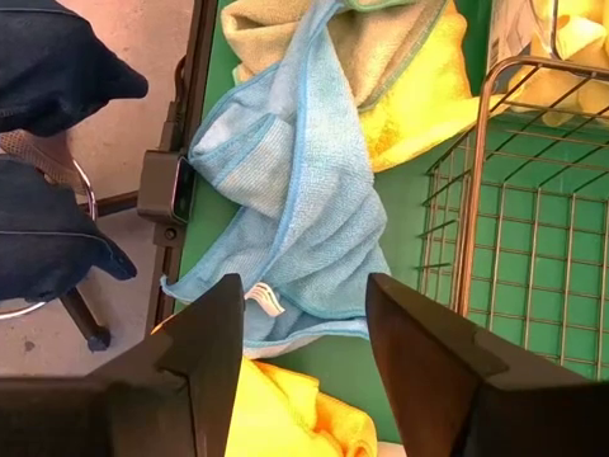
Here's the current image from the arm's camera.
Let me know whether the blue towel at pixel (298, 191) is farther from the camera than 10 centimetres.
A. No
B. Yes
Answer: B
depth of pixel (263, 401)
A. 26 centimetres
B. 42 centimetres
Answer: A
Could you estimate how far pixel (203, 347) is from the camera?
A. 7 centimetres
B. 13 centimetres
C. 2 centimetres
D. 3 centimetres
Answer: A
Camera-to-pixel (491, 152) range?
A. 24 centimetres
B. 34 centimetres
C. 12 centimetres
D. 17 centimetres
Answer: B
